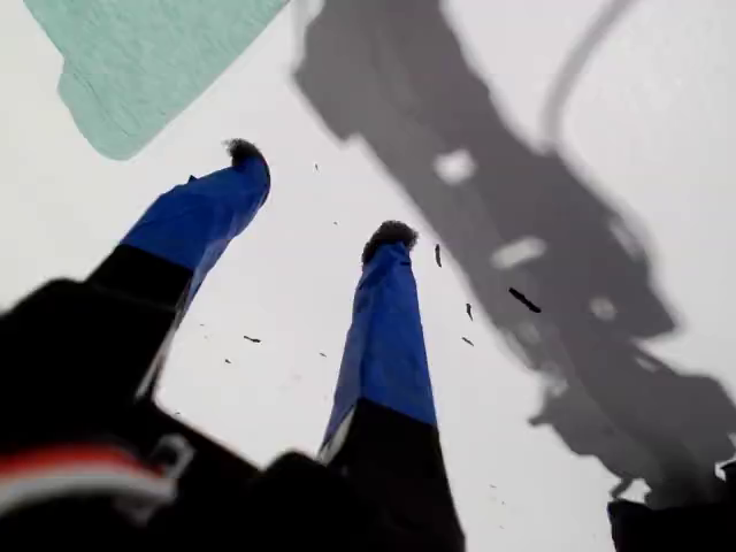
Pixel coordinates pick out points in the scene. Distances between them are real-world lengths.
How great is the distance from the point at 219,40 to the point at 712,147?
0.603 ft

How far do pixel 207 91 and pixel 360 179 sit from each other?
0.254 feet

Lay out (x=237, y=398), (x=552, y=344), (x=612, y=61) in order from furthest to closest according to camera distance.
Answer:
(x=237, y=398) → (x=552, y=344) → (x=612, y=61)

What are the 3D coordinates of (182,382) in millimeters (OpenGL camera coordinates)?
(-120, -70, -375)

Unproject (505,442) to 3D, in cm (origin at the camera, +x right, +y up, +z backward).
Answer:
(7.1, -8.4, -28.6)

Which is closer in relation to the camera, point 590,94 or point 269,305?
point 590,94

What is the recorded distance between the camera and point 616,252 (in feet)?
0.683

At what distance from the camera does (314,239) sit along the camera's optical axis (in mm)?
265

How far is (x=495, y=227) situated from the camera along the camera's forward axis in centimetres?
22.3

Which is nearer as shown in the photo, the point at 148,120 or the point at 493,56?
the point at 493,56

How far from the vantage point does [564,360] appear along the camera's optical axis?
0.802ft

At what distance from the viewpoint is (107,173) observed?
0.978 ft

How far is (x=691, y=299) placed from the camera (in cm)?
20.7

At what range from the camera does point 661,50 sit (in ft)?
0.556

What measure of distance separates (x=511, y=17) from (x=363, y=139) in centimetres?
7.1

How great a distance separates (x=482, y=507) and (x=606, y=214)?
19.4cm

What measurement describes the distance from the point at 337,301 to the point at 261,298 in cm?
4.7

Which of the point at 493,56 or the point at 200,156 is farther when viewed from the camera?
the point at 200,156

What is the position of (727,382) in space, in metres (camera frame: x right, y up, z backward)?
(0.140, -0.041, -0.220)

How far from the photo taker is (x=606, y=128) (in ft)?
0.614

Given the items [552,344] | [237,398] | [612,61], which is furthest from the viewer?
[237,398]

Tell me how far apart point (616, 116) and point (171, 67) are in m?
0.180

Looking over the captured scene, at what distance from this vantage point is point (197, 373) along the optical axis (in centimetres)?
36.2
